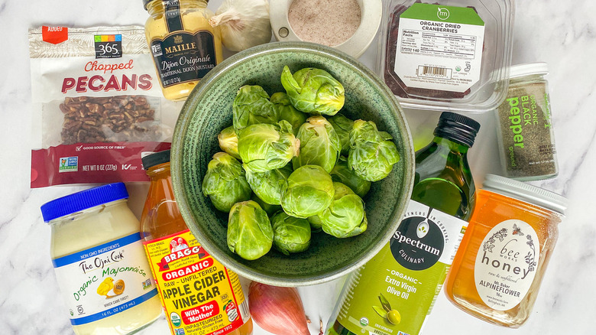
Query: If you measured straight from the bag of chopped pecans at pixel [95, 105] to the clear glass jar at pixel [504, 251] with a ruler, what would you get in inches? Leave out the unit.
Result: 16.3
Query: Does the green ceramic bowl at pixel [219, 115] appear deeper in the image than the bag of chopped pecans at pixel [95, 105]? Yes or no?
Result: no
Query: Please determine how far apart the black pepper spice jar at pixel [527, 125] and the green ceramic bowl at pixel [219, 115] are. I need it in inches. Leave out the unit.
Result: 11.2
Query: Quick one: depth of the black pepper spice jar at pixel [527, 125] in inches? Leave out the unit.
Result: 19.8
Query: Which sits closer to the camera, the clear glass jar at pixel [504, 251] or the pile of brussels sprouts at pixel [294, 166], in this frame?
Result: pile of brussels sprouts
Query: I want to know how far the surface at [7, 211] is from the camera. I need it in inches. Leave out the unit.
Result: 22.0
